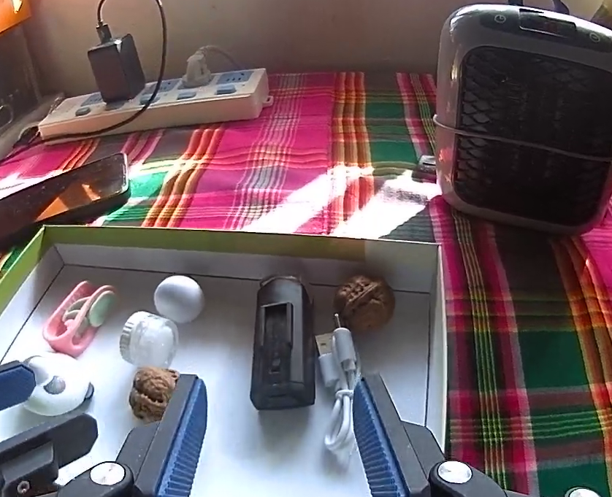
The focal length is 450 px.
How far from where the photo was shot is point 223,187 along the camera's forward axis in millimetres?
319

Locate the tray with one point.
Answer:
(437, 338)

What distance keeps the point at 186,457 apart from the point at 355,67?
50.0cm

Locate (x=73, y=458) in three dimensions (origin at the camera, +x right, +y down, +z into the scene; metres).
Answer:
(-0.079, 0.072, 0.128)

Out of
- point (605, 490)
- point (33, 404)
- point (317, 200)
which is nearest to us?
point (605, 490)

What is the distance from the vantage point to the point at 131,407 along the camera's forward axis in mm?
178

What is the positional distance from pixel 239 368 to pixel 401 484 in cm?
14.3

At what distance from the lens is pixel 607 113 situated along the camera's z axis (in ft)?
0.630

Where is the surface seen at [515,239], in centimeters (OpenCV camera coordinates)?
(13.1, -0.7, 26.0)

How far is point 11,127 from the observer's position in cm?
51.3

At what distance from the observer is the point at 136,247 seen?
0.250 metres

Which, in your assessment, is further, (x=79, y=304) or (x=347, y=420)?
(x=79, y=304)

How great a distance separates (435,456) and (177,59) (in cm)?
57.1

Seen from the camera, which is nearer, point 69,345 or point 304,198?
point 69,345

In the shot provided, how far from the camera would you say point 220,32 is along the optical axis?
506 millimetres

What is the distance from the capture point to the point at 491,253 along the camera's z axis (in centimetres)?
25.4

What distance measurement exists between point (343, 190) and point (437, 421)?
0.187 metres

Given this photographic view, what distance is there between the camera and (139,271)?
0.263 m
